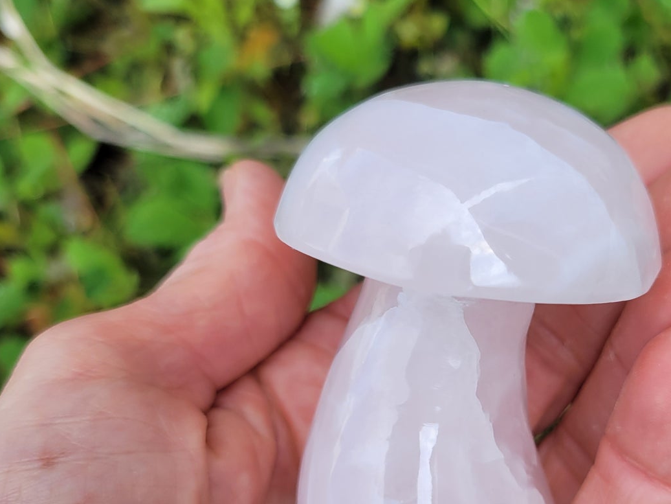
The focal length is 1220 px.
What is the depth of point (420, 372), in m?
0.200
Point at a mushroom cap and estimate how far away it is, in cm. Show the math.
Position in the image: (474, 196)
Edge pixels: (292, 173), (657, 226)
Size in the image = sqrt((657 - 292)^2 + (226 - 173)^2) = 369 px
Physical size: about 5.3 cm
Distance = focal length * physical size / size in the image = 1220 * 5.3 / 369 = 17.5 cm
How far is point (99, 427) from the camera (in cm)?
18.7
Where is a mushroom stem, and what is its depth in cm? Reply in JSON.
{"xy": [426, 454], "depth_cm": 20.0}
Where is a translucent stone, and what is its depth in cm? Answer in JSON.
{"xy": [448, 326], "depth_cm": 19.9}
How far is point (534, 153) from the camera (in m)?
0.176
